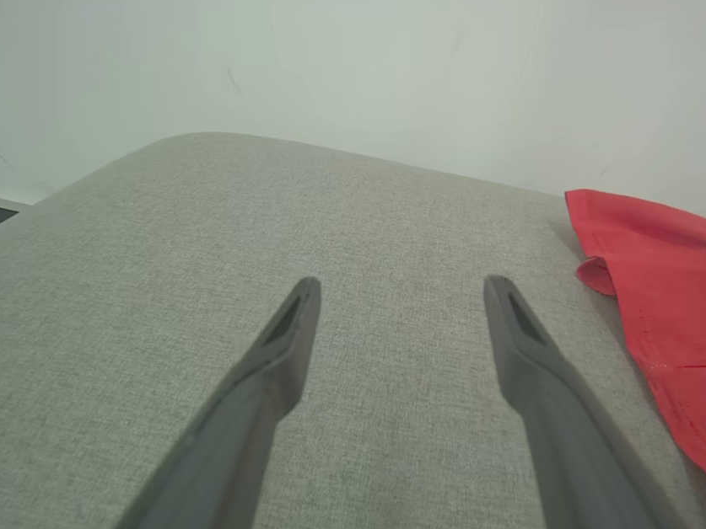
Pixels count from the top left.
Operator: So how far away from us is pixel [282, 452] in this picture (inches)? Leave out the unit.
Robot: 7.3
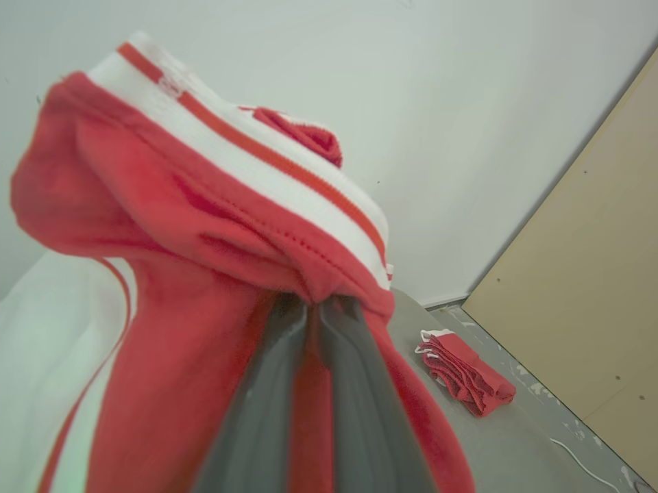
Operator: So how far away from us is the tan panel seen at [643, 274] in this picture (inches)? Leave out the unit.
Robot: 39.5
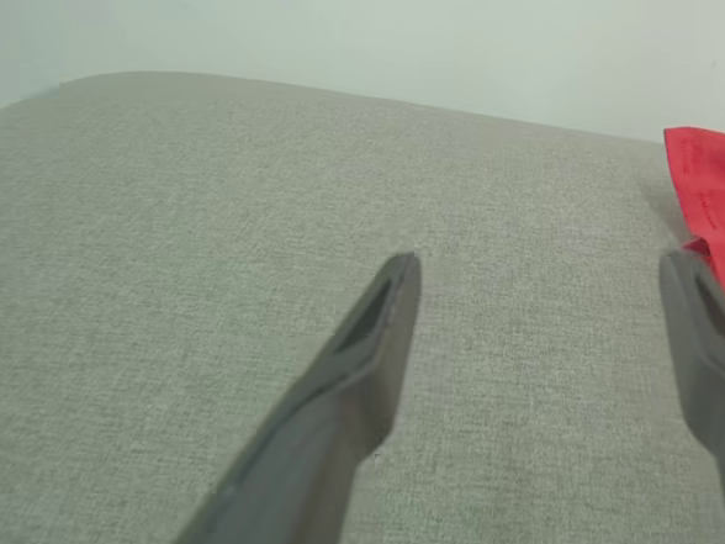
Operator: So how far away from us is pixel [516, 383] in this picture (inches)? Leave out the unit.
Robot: 9.0
